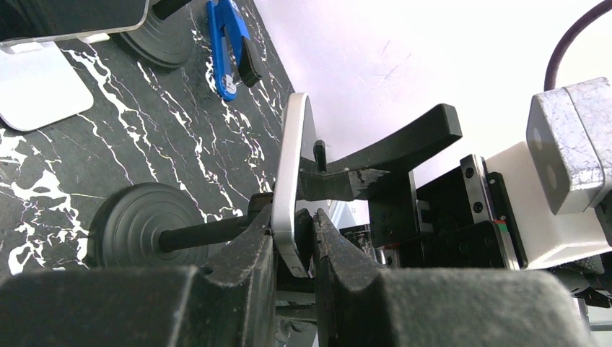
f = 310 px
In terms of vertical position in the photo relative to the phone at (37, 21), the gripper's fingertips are further down.
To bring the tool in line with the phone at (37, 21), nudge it left.
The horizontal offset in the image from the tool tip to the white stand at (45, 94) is 0.188 m left.
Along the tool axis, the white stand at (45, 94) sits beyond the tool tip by 0.112 m.
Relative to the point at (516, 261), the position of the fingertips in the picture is higher.
